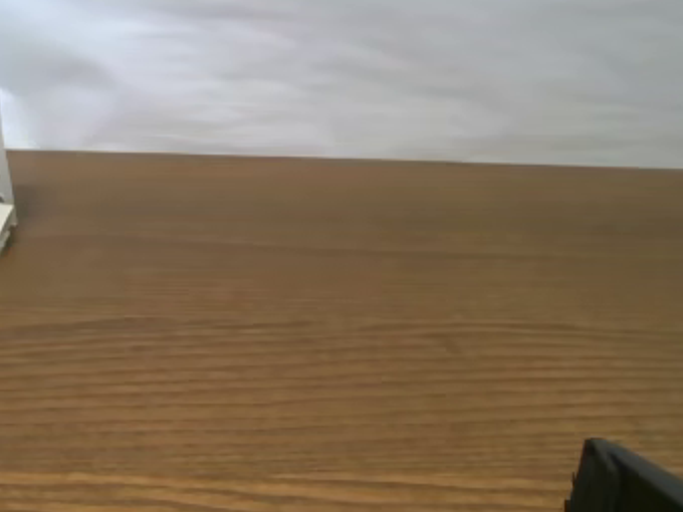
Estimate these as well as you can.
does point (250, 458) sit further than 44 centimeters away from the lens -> No.
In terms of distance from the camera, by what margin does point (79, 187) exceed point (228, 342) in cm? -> 14.8 centimeters.
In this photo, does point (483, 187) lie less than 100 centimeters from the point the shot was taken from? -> Yes.
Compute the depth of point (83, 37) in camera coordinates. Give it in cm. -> 54.4 centimeters.
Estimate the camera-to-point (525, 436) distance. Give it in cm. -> 35.1 centimeters.
